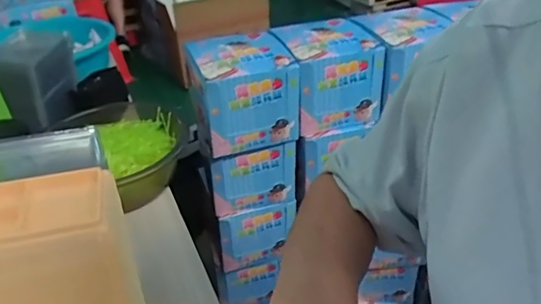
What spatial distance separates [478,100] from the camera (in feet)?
0.856

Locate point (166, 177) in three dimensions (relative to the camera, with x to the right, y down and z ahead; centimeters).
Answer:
(-14.7, 3.6, 66.9)

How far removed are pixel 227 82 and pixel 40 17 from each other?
2.237 feet

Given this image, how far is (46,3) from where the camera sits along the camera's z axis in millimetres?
1128

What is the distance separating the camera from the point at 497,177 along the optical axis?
251 millimetres

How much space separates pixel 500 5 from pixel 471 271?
14.5cm

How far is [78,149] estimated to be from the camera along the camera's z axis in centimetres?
51.0

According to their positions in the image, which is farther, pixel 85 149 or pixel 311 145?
pixel 311 145

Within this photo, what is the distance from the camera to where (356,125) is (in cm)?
82.0

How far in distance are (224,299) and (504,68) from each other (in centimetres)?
79.8

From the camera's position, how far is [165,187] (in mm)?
691

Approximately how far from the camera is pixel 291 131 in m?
0.784

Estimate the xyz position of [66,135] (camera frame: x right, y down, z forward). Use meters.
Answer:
(-0.211, -0.017, 0.494)

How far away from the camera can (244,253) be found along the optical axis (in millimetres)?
880

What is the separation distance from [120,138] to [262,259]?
0.367m

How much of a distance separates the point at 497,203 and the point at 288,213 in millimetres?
633

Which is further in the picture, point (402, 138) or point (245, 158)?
point (245, 158)

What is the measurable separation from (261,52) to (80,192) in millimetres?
419

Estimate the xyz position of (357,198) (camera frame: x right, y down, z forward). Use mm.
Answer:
(68, 36, 370)

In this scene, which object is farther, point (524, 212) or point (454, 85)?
point (454, 85)

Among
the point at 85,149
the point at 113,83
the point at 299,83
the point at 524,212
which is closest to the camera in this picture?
the point at 524,212

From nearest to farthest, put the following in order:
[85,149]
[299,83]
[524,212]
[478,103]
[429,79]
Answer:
[524,212] < [478,103] < [429,79] < [85,149] < [299,83]

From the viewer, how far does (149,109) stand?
2.495ft
